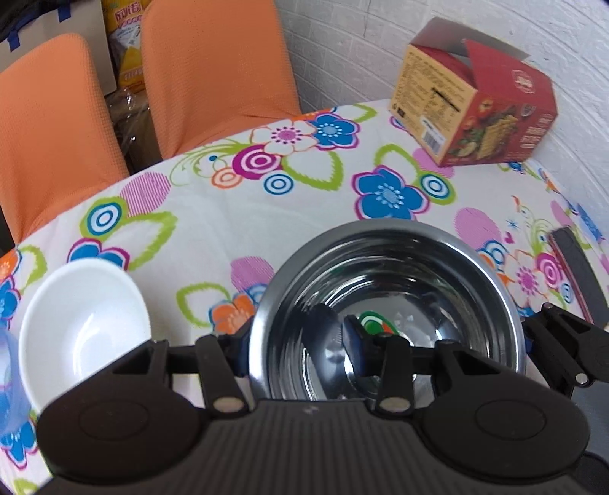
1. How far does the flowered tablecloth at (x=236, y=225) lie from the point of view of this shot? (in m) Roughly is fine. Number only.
0.23
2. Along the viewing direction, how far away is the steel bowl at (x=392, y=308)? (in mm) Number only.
163
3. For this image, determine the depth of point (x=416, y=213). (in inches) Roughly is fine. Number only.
10
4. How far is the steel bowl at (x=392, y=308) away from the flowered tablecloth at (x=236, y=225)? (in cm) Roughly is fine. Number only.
14
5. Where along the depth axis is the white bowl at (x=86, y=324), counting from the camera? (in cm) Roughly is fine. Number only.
16
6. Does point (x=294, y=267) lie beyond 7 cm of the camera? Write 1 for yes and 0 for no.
1
